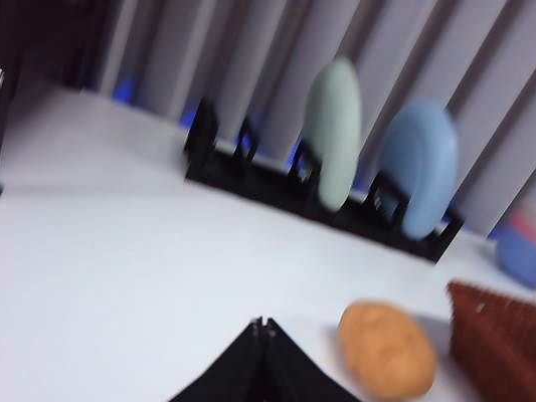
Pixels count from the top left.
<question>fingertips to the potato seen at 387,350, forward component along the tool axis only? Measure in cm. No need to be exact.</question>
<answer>17 cm</answer>
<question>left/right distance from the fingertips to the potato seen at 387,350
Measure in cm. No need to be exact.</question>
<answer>right: 9 cm</answer>
